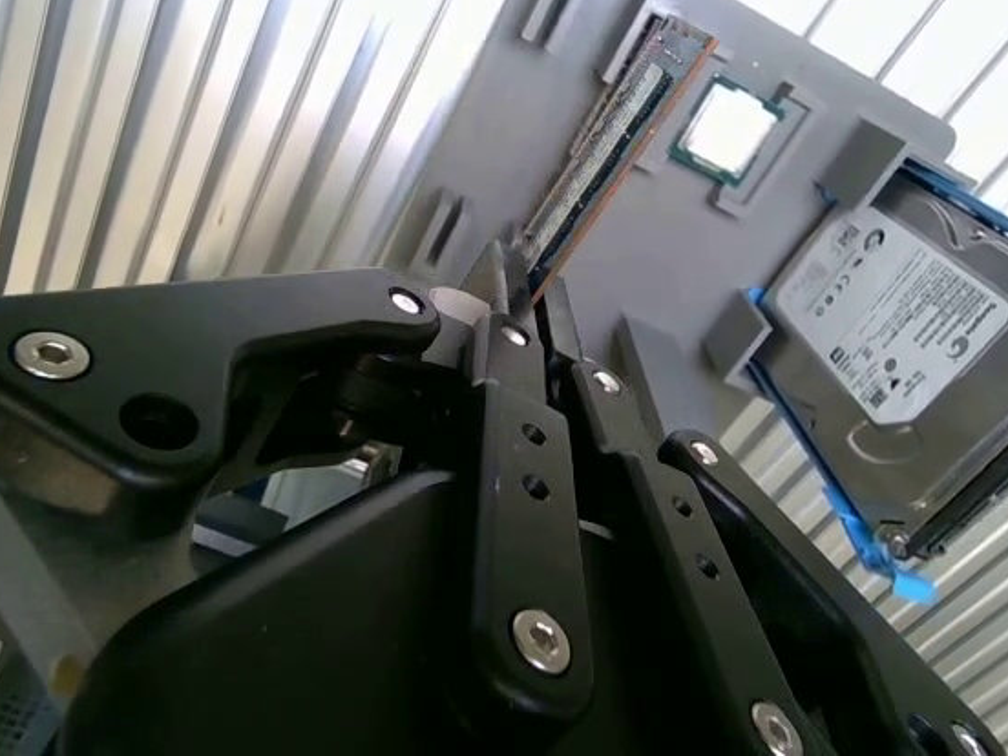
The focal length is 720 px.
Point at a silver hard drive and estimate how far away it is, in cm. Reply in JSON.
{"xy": [895, 336], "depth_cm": 26.7}
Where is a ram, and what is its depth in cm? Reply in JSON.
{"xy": [605, 152], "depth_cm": 13.3}
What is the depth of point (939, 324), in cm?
25.2
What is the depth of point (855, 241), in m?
0.305
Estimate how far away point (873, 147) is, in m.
0.302
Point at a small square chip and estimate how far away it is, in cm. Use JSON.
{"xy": [735, 130], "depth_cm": 30.7}
